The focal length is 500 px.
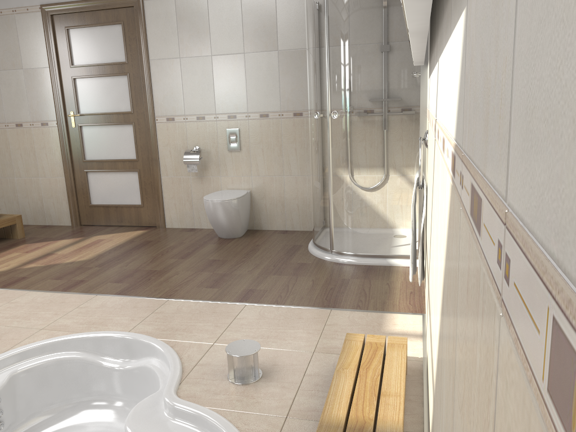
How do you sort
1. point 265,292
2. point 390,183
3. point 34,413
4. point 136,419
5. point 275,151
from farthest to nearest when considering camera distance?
point 275,151
point 390,183
point 265,292
point 34,413
point 136,419

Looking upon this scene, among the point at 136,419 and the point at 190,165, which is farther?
the point at 190,165

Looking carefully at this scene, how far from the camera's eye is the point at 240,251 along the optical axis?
3.98 m

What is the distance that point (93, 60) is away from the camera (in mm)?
4703

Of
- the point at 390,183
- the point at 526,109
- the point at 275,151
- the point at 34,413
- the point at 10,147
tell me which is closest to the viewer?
the point at 526,109

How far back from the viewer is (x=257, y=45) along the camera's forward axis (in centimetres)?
425

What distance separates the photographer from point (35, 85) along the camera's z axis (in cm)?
488

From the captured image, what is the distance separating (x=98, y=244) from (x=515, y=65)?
447cm

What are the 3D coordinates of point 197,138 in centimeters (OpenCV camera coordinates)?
(-83, -71, 458)

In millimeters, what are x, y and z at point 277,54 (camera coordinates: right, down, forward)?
(-93, -1372, 4231)

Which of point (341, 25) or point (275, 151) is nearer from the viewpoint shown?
point (341, 25)

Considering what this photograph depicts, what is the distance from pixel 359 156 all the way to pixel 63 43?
3.18m

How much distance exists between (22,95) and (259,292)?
3.51 meters

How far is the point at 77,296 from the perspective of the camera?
124 inches

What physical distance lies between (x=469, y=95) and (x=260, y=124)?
3994 mm

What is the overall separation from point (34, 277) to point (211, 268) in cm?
127

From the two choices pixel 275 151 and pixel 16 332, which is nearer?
pixel 16 332

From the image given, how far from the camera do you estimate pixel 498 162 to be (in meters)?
0.31

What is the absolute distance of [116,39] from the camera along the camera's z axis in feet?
15.1

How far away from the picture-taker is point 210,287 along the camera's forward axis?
3.20 meters

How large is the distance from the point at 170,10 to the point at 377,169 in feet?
7.95

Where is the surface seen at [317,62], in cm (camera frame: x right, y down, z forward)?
(20, -106, 344)

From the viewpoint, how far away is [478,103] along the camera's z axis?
42cm
